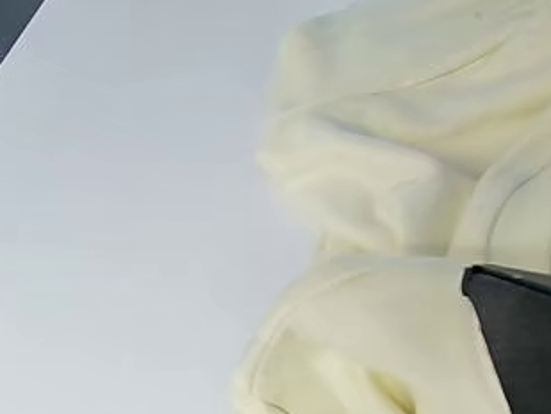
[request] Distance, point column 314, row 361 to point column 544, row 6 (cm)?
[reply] 20.8 cm
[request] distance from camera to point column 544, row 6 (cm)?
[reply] 28.3 cm
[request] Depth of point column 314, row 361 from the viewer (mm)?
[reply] 204 mm
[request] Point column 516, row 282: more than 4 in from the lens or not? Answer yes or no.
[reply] no
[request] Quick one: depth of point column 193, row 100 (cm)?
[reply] 38.6 cm
